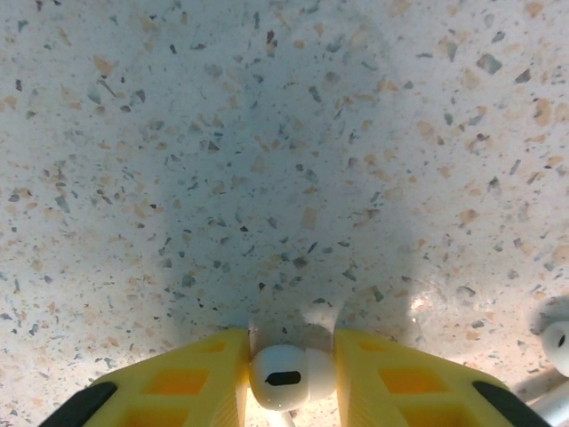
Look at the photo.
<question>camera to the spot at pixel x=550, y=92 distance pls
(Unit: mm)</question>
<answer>That's 71 mm.</answer>
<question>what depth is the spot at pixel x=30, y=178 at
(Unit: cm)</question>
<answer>Maybe 8.3 cm.</answer>
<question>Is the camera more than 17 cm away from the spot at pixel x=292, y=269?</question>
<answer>no</answer>
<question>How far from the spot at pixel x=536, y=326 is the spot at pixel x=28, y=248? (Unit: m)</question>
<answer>0.131 m or so.</answer>
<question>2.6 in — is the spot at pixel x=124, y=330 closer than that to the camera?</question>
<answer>no</answer>
